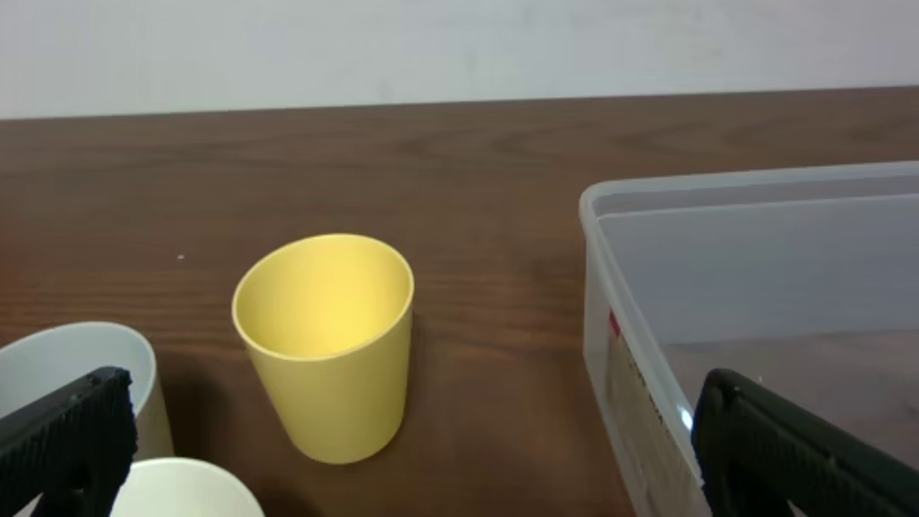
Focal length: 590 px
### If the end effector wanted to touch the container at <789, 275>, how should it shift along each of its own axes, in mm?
197 mm right, 98 mm down and 180 mm forward.

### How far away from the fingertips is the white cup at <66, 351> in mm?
Around 217 mm.

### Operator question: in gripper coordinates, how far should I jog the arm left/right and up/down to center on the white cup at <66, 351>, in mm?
147 mm left and 100 mm down.

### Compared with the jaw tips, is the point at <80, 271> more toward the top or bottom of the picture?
Top.

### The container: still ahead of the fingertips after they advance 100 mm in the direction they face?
Yes.

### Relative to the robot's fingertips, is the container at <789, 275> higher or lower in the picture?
Higher.

